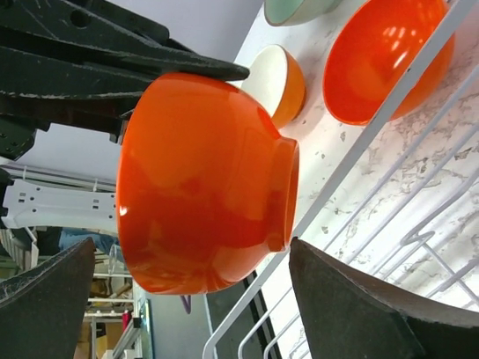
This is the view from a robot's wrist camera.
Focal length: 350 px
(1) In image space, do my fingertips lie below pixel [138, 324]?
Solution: no
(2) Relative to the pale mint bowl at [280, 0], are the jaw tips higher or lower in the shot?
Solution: lower
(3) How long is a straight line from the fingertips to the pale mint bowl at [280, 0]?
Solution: 42.8 centimeters
